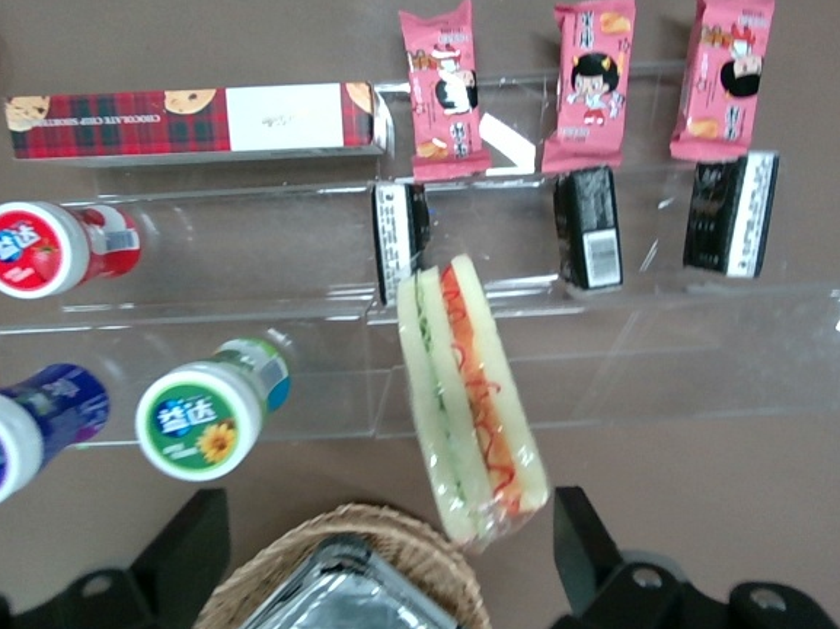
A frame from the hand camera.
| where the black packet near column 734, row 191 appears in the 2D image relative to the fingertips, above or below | above |
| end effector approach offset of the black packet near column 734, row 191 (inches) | 7.6 |
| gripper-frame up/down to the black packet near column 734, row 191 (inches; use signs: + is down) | -3.7 |
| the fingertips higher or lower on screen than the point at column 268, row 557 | higher |
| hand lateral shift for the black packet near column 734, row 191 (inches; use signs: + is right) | 7.5 |
